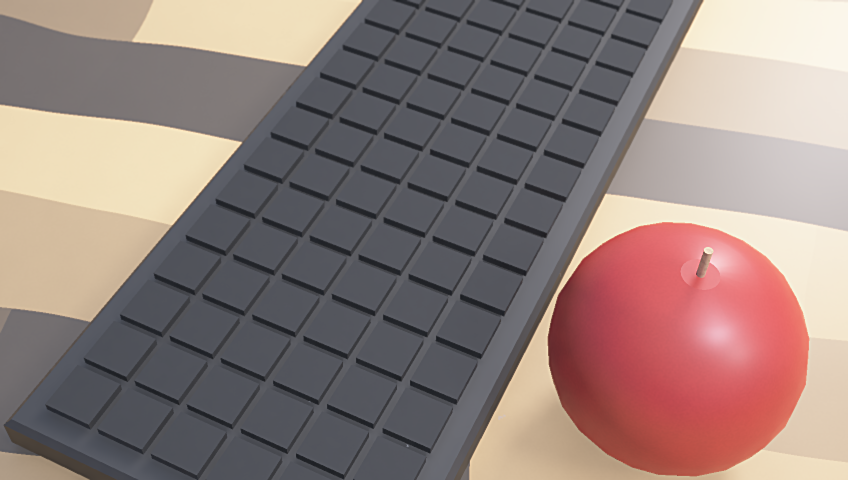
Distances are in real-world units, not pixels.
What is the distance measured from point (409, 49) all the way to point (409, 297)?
12.6 centimetres

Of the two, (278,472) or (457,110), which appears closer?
(278,472)

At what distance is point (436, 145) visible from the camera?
16.25 inches

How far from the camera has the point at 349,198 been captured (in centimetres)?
39.4

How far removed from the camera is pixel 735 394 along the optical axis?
29.8 centimetres

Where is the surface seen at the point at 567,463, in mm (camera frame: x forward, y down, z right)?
(347, 70, 45)

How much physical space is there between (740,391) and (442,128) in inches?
6.67

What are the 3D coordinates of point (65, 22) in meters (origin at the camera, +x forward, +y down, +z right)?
(0.480, -0.094, -0.155)

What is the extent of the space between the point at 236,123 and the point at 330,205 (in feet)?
0.23

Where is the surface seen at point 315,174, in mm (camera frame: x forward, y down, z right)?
(401, -24, -39)

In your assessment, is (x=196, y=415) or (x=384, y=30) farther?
(x=384, y=30)

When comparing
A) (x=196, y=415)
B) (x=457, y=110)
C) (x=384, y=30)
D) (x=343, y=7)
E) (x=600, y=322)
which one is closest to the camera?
(x=600, y=322)

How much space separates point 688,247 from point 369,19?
0.651 ft

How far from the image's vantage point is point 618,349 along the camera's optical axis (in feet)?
1.00

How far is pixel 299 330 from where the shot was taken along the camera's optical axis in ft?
1.18

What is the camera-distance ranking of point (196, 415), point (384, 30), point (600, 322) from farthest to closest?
point (384, 30), point (196, 415), point (600, 322)

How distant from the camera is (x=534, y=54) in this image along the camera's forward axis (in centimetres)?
44.8

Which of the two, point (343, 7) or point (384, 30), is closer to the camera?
point (384, 30)

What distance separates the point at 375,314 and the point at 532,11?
17.1 cm

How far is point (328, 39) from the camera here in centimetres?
47.7

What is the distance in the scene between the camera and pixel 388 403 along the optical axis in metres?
0.34

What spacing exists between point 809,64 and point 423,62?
0.552ft

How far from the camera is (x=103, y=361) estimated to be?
34.6cm
